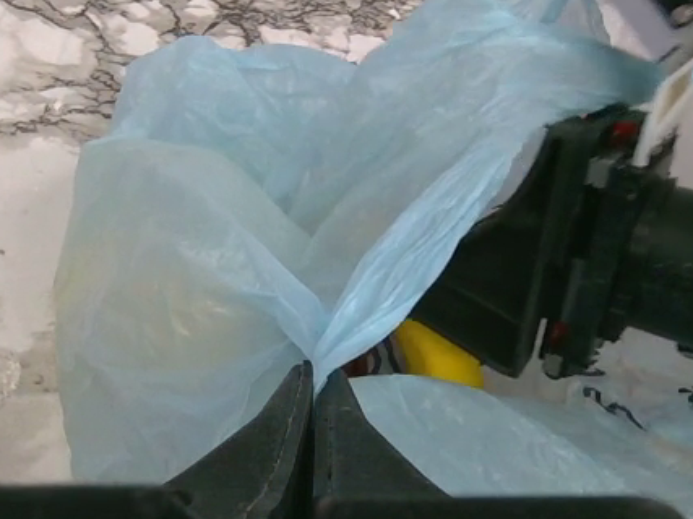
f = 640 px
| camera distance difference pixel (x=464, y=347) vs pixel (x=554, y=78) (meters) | 0.055 |
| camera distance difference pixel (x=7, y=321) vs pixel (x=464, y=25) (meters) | 0.069 |
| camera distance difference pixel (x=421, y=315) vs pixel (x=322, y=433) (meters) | 0.179 |
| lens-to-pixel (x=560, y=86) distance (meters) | 0.212 |
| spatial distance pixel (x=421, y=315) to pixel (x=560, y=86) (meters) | 0.112 |
